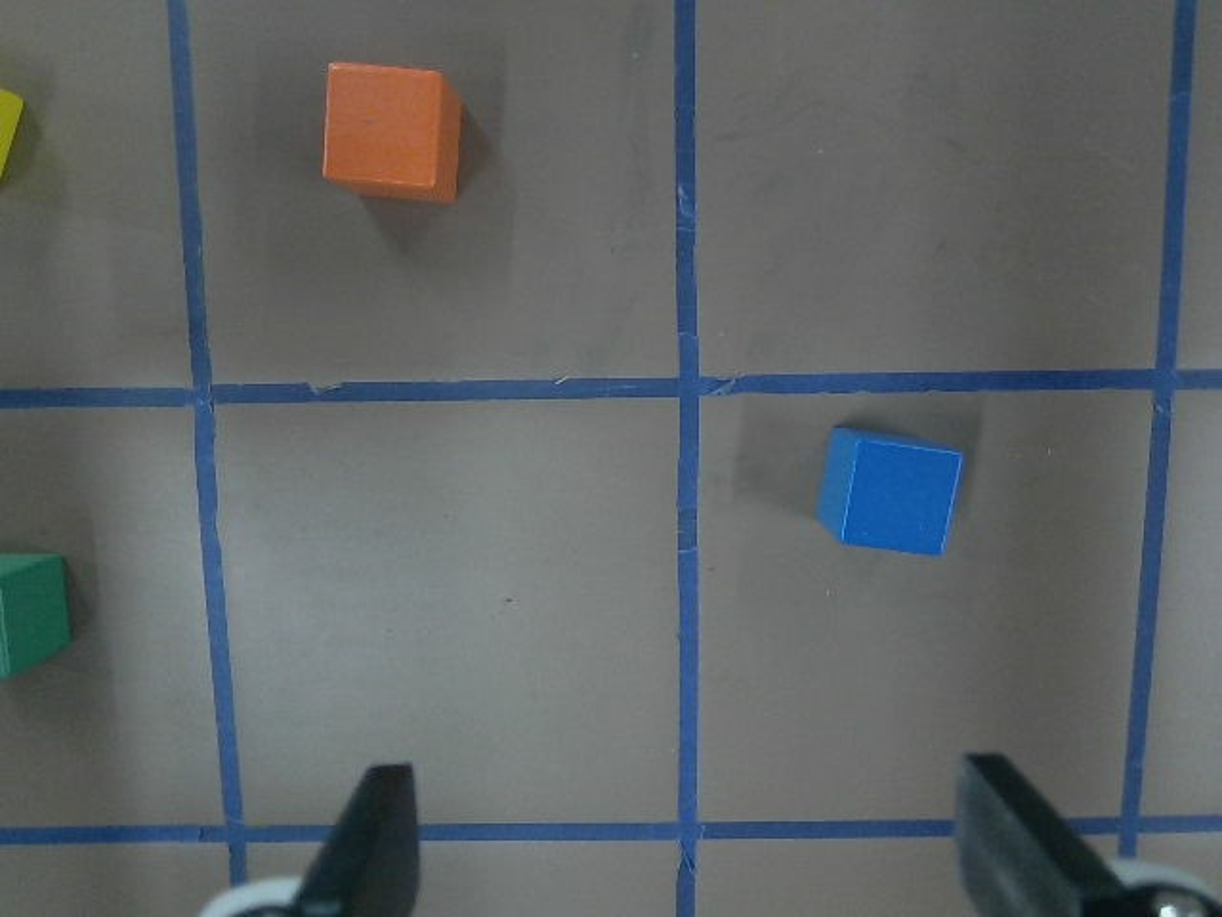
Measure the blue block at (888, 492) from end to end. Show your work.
Real span ≈ 6.1 cm
Edges: (824, 482), (954, 503)
Apparent span = √((954 − 824)² + (503 − 482)²) = 132 px
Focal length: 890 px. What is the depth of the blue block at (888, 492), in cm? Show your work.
Distance = focal length × real span ÷ apparent span = 890 × 6.1 ÷ 132 = 41.1 cm
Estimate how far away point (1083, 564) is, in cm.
45.3
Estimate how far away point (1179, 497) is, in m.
0.447
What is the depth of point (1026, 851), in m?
0.119
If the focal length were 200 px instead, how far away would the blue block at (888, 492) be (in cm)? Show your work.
Distance = focal length × real span ÷ apparent span = 200 × 6.1 ÷ 132 = 9.2 cm
